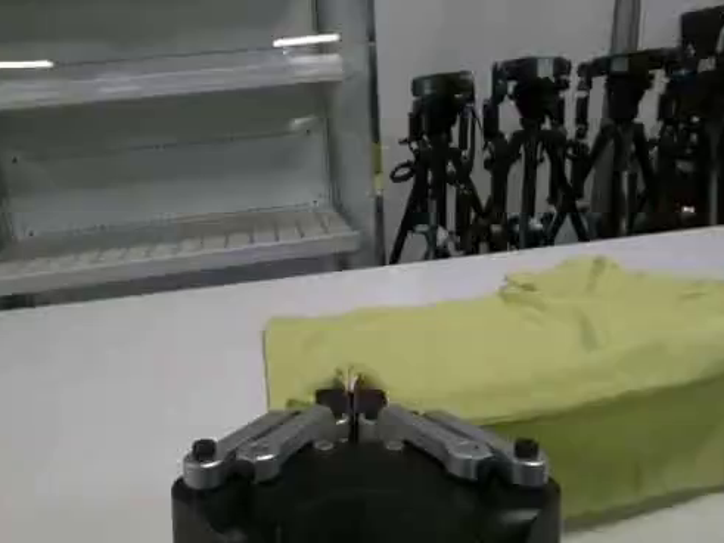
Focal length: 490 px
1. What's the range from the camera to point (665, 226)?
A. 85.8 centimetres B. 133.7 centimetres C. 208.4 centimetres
B
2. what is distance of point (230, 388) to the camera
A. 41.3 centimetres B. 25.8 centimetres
A
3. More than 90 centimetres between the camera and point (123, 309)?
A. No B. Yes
A
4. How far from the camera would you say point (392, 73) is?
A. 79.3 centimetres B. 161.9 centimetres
B
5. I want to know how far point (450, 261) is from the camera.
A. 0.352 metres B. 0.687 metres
B
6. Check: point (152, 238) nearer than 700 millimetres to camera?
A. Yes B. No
B
